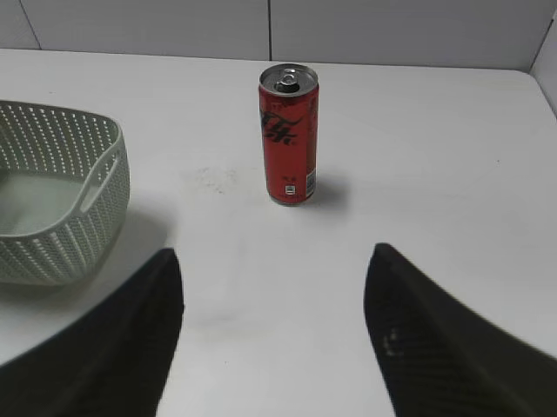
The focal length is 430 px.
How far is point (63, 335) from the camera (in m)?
0.078
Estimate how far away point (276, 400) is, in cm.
32.1
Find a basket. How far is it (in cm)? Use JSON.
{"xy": [52, 226], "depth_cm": 29.7}
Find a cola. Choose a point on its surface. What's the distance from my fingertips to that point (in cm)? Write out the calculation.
Where the fingertips would meet: pixel (276, 282), depth ~ 12.1 cm
Cola: pixel (287, 134), depth ~ 38.5 cm
Forward = object depth - fingertip depth = 38.5 - 12.1 = 26.4 cm
Right of the fingertips ~ 0.8 cm
Down from the fingertips ~ -7.9 cm
Distance = sqrt(forward**2 + right**2 + down**2) = sqrt(26.4**2 + 0.8**2 + (-7.9)**2) = 27.6 cm
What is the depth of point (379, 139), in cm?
52.2
